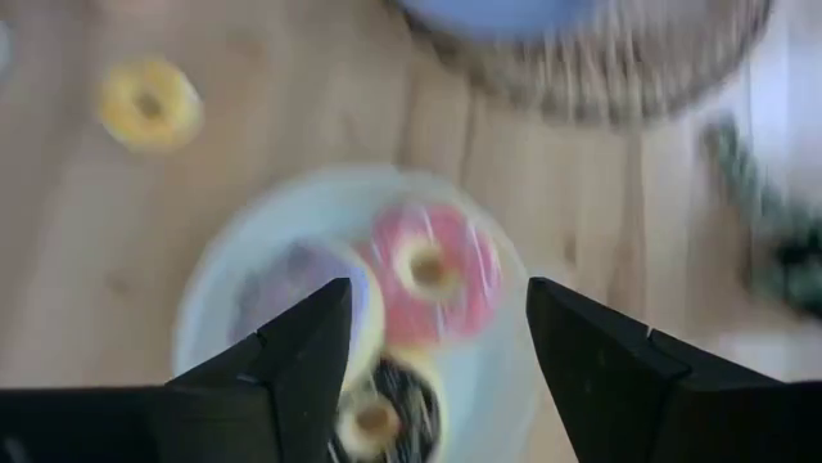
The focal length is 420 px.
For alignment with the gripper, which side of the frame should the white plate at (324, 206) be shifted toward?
right

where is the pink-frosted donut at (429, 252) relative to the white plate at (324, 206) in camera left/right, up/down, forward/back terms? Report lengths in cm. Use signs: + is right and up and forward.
[+5.9, -2.6, -0.7]

